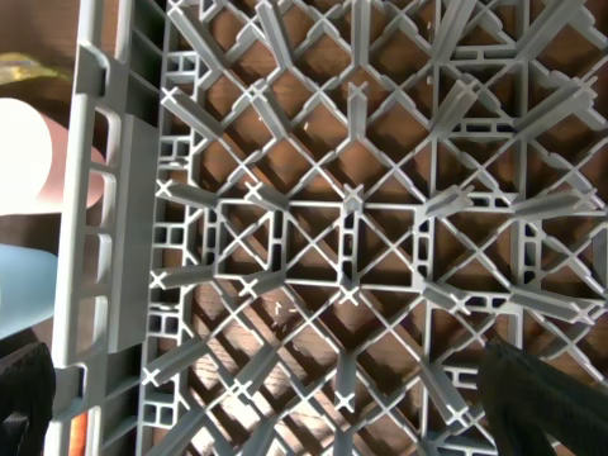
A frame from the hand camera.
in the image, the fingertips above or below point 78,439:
above
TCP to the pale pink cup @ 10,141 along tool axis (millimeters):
190
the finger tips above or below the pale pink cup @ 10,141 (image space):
below
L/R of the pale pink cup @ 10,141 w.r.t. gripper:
left
